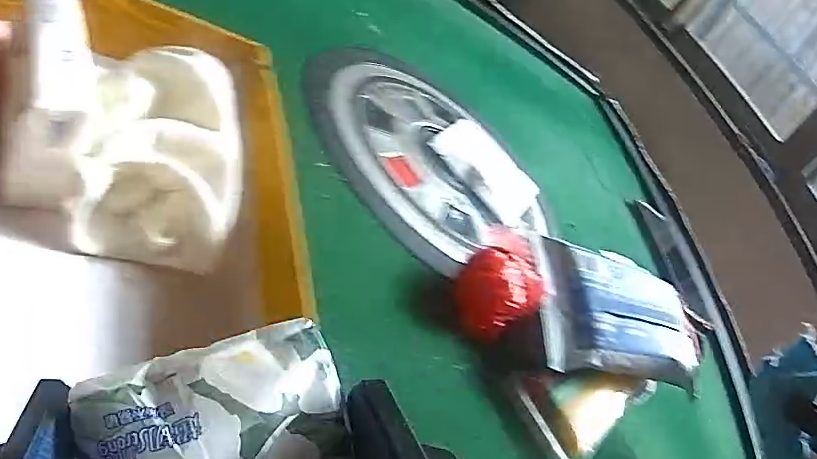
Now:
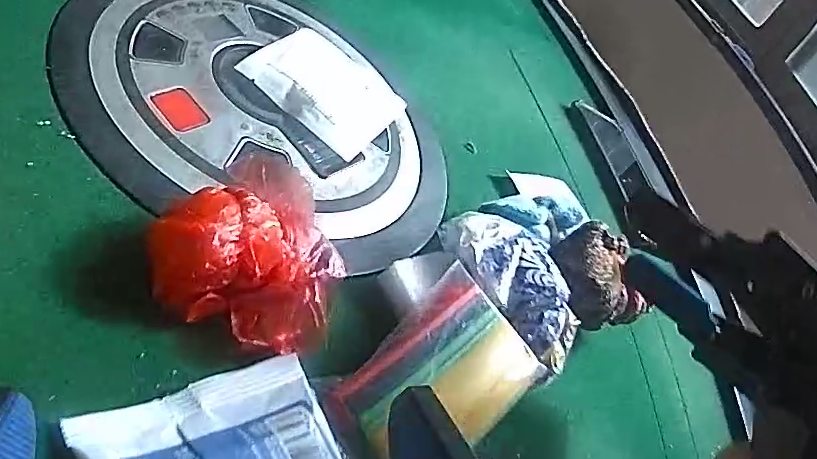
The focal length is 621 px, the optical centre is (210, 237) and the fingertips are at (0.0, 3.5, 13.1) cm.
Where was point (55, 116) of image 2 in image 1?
[326, 161]
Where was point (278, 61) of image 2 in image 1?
[456, 143]
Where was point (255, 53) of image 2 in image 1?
[438, 134]
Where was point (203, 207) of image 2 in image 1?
[492, 260]
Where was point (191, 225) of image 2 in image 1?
[490, 273]
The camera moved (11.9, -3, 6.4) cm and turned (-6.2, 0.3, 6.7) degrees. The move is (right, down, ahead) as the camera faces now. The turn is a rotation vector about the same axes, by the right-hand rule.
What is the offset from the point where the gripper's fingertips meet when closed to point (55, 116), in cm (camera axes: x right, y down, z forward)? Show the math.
Same point in image 1: (326, 161)
Lens distortion: small
Corrected for the turn = (326, 161) rotated by (6.2, -0.3, -6.7) degrees = (311, 79)
Shift in x = 311 - 55 = 256 px
Pixels from centre = 311 - 210 = 101 px
Depth = (focal length * move right - pixels from centre * move ahead) / shift = (621 * 11.9 - 101 * 6.4) / 256 = (7389.9 - 646.4) / 256 = 6743.5 / 256 = 26.3 cm
Right of the camera ≈ -6.8 cm
Down from the camera ≈ -5.3 cm
From the fingertips = (right, down, depth) - fingertips = (-6.8, -5.3, 26.3) - (0.0, 3.5, 13.1) = (-6.8, -8.8, 13.2) cm
Between the fingers? no
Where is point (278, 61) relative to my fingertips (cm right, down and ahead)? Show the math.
Same point in image 1: (456, 143)
Lens distortion: too large to triangulate
Depth ≈ 32.6 cm
Right of the camera ≈ 3.7 cm
Down from the camera ≈ -9.5 cm
From the fingertips = (right, down, depth) - fingertips = (3.7, -9.5, 32.6) - (0.0, 3.5, 13.1) = (3.7, -13.0, 19.5) cm
Between the fingers? no
